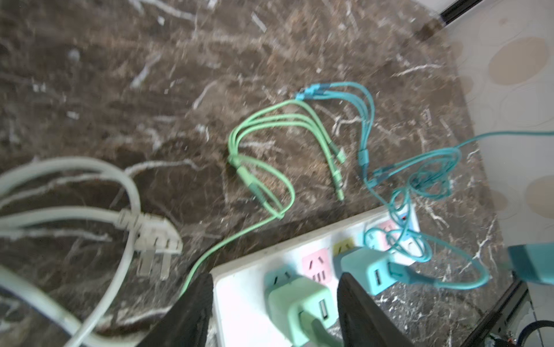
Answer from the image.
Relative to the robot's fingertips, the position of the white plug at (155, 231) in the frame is higher.
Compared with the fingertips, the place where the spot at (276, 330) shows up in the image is lower.
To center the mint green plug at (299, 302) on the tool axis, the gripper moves 18 mm right and 49 mm down.
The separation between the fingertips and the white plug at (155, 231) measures 102 mm.
